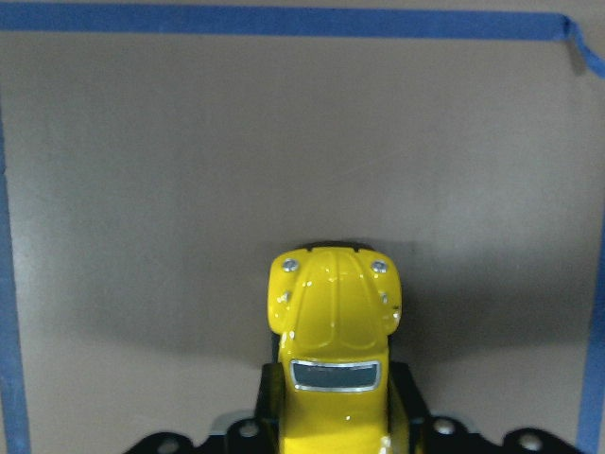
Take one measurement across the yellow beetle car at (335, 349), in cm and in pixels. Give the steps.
Physical size ~ 3.7 cm
Edges: (278, 349), (388, 349)
Size in pixels = 388 - 278 = 110 px
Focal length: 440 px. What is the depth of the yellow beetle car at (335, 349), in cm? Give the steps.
Distance from the camera = focal length * physical size / size in pixels = 440 * 3.7 / 110 = 14.8 cm
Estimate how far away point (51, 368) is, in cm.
18.0
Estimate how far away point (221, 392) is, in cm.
18.4
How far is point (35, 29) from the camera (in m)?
0.161
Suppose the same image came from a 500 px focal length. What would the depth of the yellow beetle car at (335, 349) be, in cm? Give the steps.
Distance from the camera = focal length * physical size / size in pixels = 500 * 3.7 / 110 = 16.8 cm
